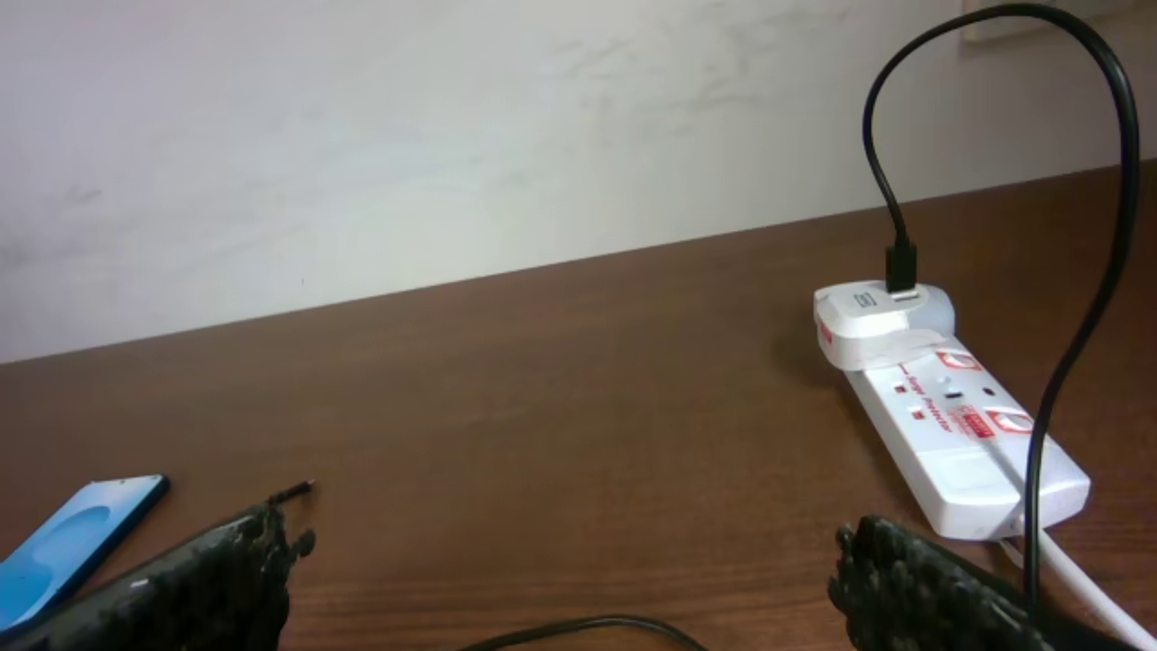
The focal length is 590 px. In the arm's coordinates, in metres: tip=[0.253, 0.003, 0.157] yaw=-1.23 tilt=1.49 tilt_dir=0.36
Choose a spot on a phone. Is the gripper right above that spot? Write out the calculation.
Phone: at (58, 557)
Going straight down, the gripper lands: below the picture
Gap right in the picture ≈ -0.374 m
Gap up in the picture ≈ 0.181 m
Picture right, in the arm's axes = (cos(yaw), sin(yaw)) = (cos(-1.23), sin(-1.23)) = (0.334, -0.942)
Picture up, in the arm's axes = (-sin(yaw), cos(yaw)) = (0.942, 0.334)
Move = gap right * picture right + gap up * picture up = -0.374 * (0.334, -0.942) + 0.181 * (0.942, 0.334) = (0.046, 0.413) m
New position = tip + move = (0.253, 0.003) + (0.046, 0.413) = (0.299, 0.416) m
Distance to move = sqrt(0.046^2 + 0.413^2) = 0.416 m
Lined up (within 0.02 m)? 0.416 >= 0.02, so no
